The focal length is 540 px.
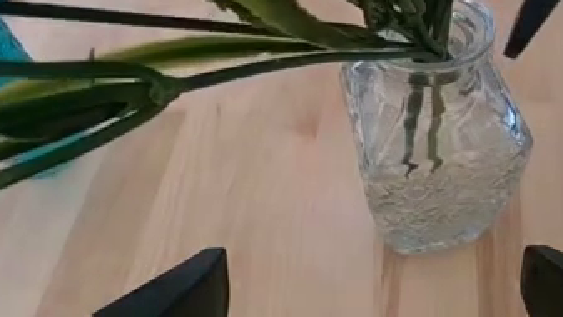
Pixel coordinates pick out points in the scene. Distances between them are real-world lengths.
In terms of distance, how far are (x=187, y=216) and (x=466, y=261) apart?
160 mm

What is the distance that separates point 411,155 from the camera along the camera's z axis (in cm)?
20.0

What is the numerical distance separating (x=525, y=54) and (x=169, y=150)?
0.241 meters

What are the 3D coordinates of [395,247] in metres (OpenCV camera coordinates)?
(0.059, 0.046, 0.273)

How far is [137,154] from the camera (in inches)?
14.24

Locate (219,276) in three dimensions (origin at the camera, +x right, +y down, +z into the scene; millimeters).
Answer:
(-12, 23, 104)

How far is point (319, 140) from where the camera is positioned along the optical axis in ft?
1.104

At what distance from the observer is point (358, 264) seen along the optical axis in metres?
0.279

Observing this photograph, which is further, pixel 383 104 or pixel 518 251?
pixel 518 251

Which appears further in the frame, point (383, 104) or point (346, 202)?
point (346, 202)

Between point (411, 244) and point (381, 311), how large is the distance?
36 mm

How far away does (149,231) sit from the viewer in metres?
0.321

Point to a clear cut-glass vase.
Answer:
[438,147]

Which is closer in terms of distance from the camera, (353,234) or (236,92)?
(353,234)

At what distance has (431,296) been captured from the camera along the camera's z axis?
10.21 inches

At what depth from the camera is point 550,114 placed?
0.312 meters

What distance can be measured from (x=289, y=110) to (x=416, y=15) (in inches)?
7.92

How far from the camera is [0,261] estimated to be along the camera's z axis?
1.086ft
